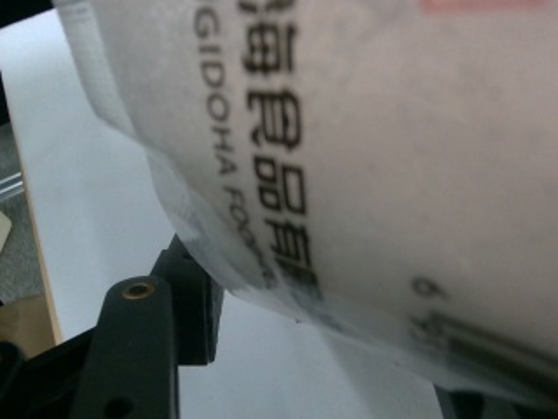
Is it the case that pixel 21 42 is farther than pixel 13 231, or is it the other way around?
pixel 13 231

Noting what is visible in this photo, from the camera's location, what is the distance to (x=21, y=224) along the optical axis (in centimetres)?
108.9

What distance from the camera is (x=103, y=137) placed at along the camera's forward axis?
0.702 feet

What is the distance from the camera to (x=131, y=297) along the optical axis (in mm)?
73

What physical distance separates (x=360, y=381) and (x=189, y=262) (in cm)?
8.3

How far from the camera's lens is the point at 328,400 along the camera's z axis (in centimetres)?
13.1

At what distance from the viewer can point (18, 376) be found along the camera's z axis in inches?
2.31

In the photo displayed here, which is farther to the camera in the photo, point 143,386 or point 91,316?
point 91,316

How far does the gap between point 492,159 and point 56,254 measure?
18.7 centimetres

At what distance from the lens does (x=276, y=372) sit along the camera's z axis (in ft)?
0.449

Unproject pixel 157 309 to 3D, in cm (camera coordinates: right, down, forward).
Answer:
(-2.3, 1.9, 7.0)

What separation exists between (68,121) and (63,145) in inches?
0.82

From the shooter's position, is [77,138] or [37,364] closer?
[37,364]

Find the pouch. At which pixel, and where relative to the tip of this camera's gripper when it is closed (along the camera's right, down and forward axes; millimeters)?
(431, 149), offset (14, -15, -69)

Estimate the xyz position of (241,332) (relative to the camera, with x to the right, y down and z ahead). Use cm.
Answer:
(-1.5, 4.8, 14.6)

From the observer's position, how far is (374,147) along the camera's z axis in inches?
1.81

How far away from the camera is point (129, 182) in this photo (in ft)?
0.636

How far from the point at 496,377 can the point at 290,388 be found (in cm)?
9.3
